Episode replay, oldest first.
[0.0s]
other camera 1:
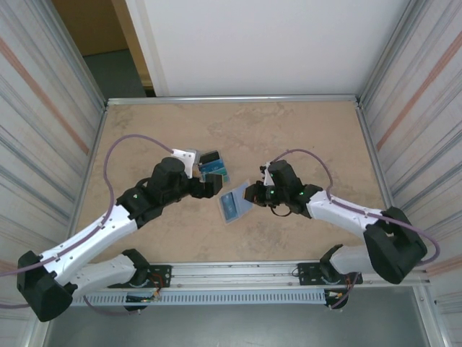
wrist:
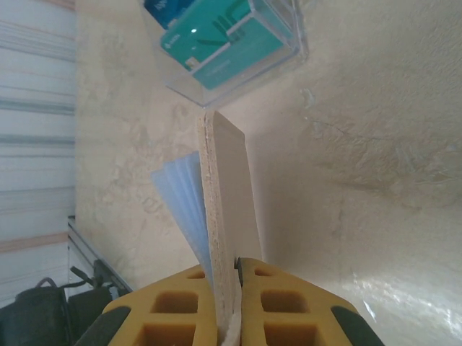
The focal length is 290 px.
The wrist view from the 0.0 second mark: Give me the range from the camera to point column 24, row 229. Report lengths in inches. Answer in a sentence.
Seen from the camera, point column 24, row 229 lies at a depth of 24.2 inches.
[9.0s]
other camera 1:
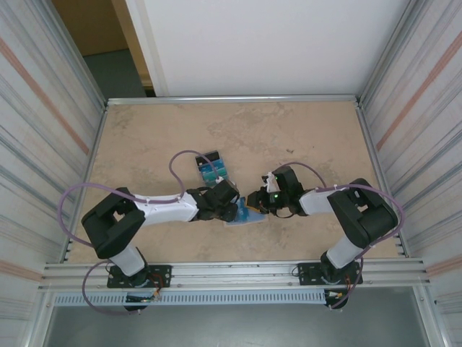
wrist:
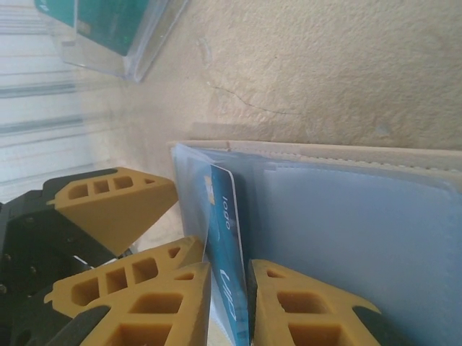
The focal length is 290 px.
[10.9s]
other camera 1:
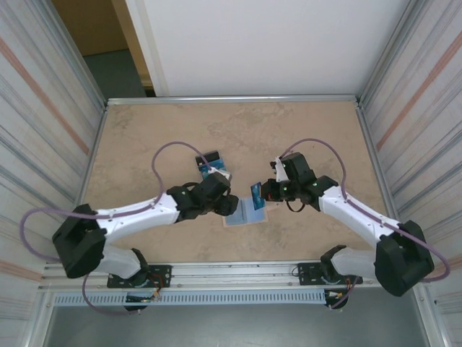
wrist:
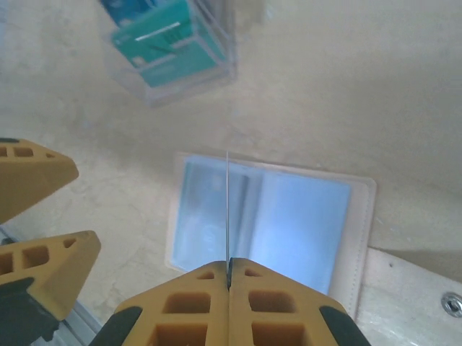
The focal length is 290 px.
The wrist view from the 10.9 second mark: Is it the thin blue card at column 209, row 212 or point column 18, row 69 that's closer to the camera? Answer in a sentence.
In the comparison between the thin blue card at column 209, row 212 and point column 18, row 69, the closer to the camera is the thin blue card at column 209, row 212.
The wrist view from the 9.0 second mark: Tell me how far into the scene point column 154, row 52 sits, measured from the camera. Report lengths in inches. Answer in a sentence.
The distance between the lens and point column 154, row 52 is 6.5 inches.
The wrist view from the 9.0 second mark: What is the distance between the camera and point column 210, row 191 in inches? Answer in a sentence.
The image puts point column 210, row 191 at a depth of 4.4 inches.
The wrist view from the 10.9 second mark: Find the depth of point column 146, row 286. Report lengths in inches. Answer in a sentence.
The distance from the camera to point column 146, row 286 is 11.1 inches.
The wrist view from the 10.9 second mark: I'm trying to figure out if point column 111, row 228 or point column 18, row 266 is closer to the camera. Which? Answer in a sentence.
Checking point column 111, row 228 against point column 18, row 266, the one with less depth is point column 18, row 266.
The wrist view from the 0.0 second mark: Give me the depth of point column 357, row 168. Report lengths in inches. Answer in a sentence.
In camera coordinates, point column 357, row 168 has a depth of 6.4 inches.
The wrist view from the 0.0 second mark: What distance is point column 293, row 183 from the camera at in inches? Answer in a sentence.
From where the picture was taken, point column 293, row 183 is about 7.7 inches away.
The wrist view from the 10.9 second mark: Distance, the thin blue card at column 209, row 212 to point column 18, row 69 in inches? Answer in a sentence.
In the real scene, the thin blue card at column 209, row 212 and point column 18, row 69 are separated by 18.8 inches, point to point.
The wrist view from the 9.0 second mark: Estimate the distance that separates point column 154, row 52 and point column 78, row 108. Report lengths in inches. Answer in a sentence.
distance from point column 154, row 52 to point column 78, row 108 is roughly 22.0 inches
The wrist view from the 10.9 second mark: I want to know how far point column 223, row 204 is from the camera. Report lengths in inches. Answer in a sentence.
Point column 223, row 204 is at a depth of 8.6 inches.
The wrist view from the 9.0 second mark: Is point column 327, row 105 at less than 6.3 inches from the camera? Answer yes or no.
Yes.
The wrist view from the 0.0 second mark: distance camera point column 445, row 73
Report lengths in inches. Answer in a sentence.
Point column 445, row 73 has a depth from the camera of 5.1 inches.
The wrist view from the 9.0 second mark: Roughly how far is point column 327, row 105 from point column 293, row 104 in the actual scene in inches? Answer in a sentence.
The segment joining point column 327, row 105 and point column 293, row 104 has a length of 0.5 inches.
